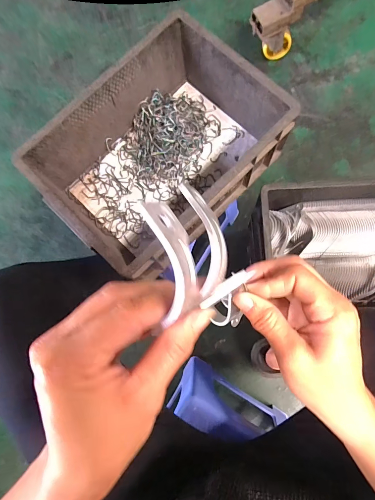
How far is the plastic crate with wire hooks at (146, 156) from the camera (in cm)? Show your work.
Endpoints: (74, 234), (248, 61)
Actual size ~ 38.7 cm
Size in the image = sqrt((248 - 74)**2 + (234 - 61)**2) = 245 px
Focal length ~ 300 px
Distance from the camera = focal length * actual size / size in the image = 300 * 38.7 / 245 = 47.4 cm
